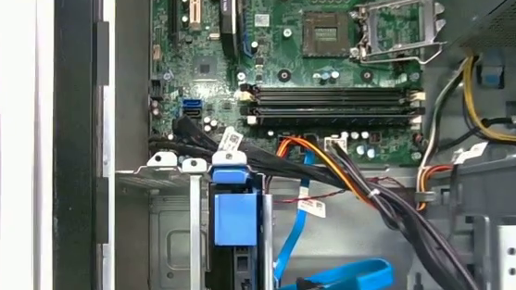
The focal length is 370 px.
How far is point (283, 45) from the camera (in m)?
0.332
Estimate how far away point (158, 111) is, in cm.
32.0
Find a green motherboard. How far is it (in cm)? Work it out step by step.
Position in the image: (295, 37)
Edges: (151, 66), (421, 69)
Span in the image = √((421 - 151)² + (69 - 66)²) = 270 px
True span ≈ 24.3 cm
Depth = focal length · true span / span in the image = 370 · 24.3 / 270 = 33.3 cm
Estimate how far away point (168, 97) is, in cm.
32.8
